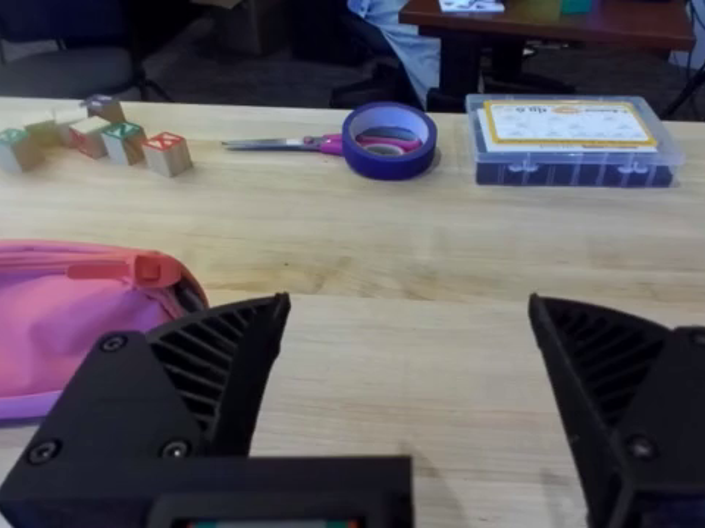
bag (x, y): 31,323
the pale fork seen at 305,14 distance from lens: not in frame
